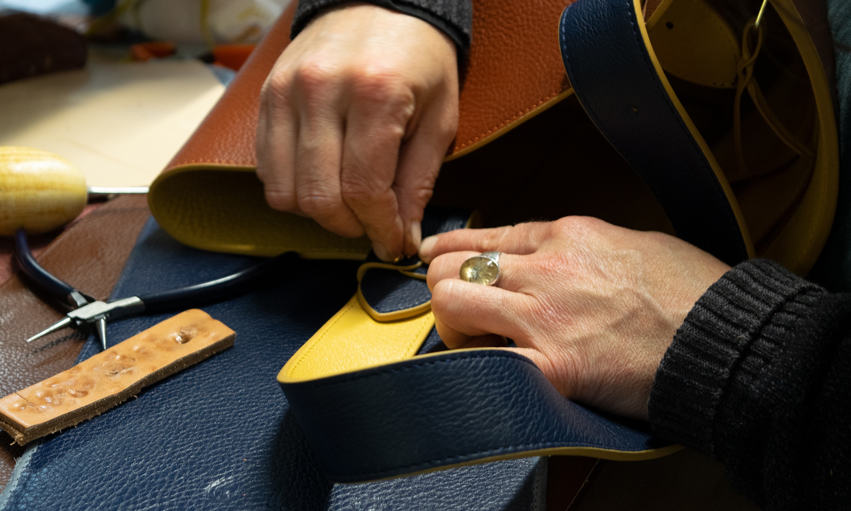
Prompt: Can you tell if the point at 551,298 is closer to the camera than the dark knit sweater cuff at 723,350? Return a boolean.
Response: false

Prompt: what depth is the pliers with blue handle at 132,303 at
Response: 12.9 in

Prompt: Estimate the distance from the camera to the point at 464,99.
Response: 13.8 in

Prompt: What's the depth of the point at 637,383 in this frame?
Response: 10.3 in

